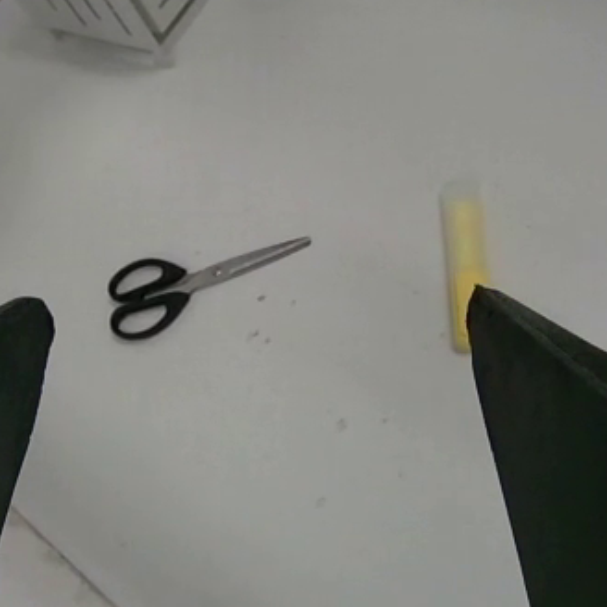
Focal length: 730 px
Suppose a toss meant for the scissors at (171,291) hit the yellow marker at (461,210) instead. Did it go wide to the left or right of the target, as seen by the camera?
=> right
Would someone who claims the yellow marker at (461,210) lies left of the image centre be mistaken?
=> yes
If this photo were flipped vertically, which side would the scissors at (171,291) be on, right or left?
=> left
